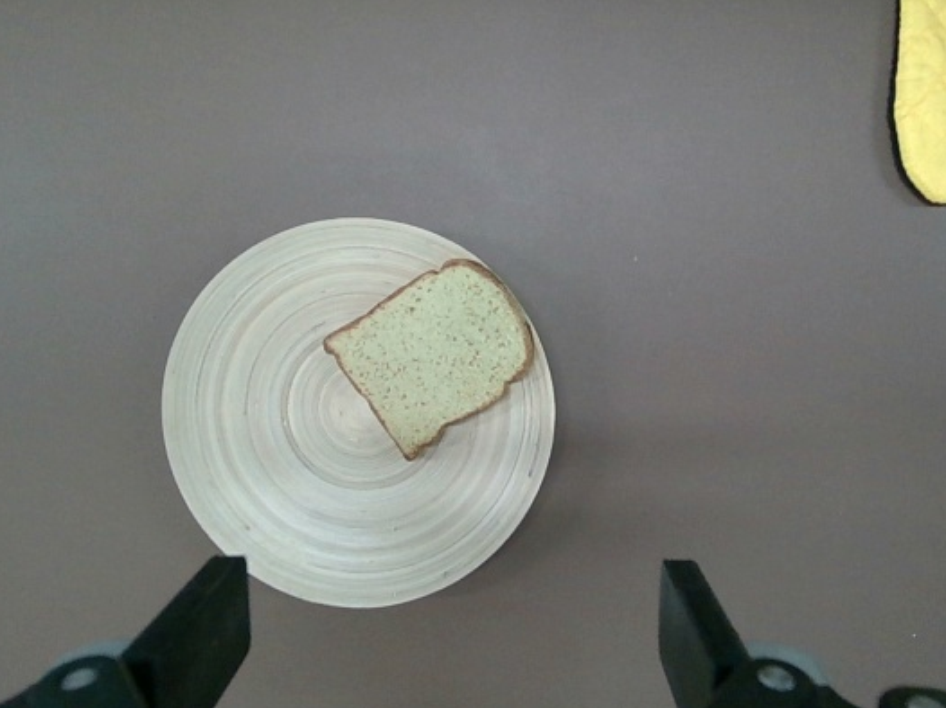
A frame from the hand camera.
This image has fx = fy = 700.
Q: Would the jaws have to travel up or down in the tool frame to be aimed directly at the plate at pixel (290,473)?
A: It's down in the gripper's frame.
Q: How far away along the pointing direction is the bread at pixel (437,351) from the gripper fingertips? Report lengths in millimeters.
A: About 359 millimeters along the axis.
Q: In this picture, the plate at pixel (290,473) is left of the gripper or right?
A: For the plate at pixel (290,473), it's left.
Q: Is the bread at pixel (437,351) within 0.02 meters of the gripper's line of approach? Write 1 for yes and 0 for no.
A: 0
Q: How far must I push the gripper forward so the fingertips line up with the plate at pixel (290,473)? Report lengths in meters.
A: Something like 0.388 meters.
